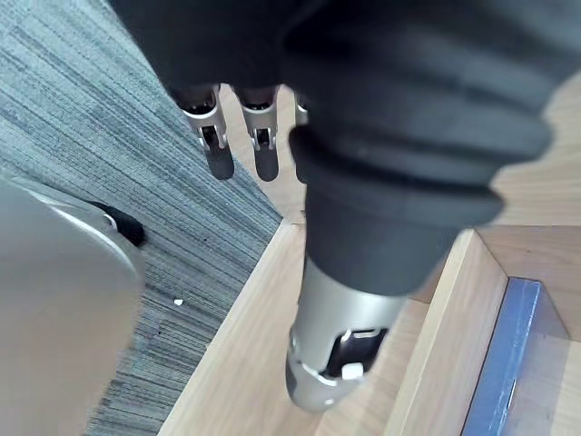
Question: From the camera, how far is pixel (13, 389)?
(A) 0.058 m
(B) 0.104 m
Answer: B

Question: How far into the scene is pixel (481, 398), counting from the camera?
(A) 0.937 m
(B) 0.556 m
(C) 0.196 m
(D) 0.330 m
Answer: D

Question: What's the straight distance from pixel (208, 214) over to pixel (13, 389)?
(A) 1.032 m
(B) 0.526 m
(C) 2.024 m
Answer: B

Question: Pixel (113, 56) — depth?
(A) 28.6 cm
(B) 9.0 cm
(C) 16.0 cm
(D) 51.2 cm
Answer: D

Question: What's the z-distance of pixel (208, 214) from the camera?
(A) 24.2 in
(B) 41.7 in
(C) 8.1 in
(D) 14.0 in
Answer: A

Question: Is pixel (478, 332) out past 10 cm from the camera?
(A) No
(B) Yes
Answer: B

